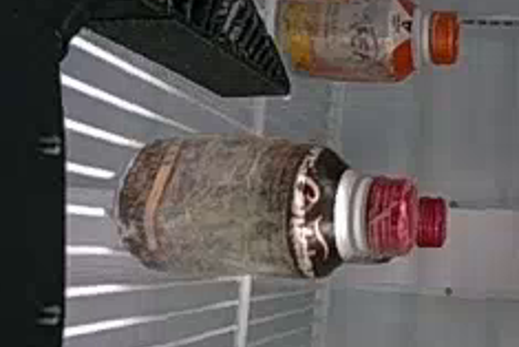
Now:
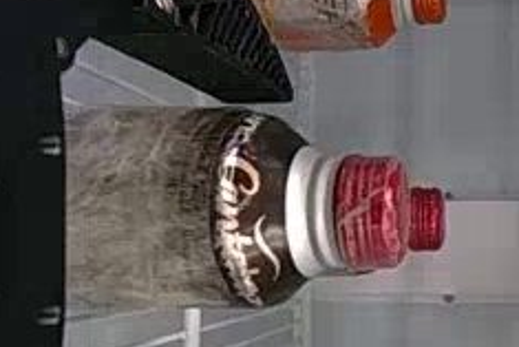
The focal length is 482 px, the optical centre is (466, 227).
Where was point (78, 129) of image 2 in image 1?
[196, 149]
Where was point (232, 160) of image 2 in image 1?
[303, 178]
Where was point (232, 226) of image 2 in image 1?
[301, 221]
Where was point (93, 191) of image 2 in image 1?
[211, 194]
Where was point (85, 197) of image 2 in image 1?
[205, 198]
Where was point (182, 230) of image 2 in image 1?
[268, 223]
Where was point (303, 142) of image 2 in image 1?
[346, 166]
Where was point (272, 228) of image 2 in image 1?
[325, 224]
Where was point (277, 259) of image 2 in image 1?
[326, 245]
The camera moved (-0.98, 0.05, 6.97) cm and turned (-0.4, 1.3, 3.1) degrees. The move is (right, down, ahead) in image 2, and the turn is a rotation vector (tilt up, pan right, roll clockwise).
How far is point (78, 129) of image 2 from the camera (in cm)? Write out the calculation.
Same point in image 1: (196, 149)
Lens distortion: too large to triangulate
Estimated depth: about 14.5 cm
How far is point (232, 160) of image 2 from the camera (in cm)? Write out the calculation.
Same point in image 1: (303, 178)
Lens distortion: small
Corrected for the turn = (303, 178) rotated by (0.4, -1.3, -3.1) degrees = (288, 183)
Shift in x = 288 - 232 = 56 px
Pixels from centre = 288 - 466 = -178 px
Depth = (focal length * move right - pixels from centre * move ahead) / shift = (482 * (-0.98) - (-178) * 6.97) / 56 = (-472.36 - (-1240.66)) / 56 = 768.3 / 56 = 13.7 cm
